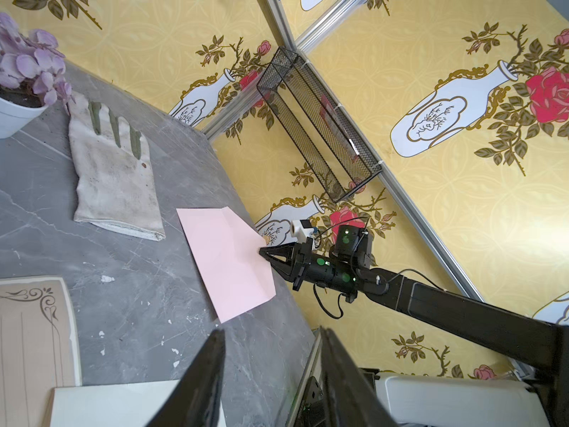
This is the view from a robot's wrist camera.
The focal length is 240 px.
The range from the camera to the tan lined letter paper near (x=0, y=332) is 17.7 centimeters.
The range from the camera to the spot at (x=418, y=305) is 39.2 centimeters.
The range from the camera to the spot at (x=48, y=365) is 19.2 centimeters.
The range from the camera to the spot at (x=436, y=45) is 69.7 centimeters.
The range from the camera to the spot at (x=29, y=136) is 27.5 centimeters.
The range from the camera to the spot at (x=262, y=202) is 82.3 centimeters.
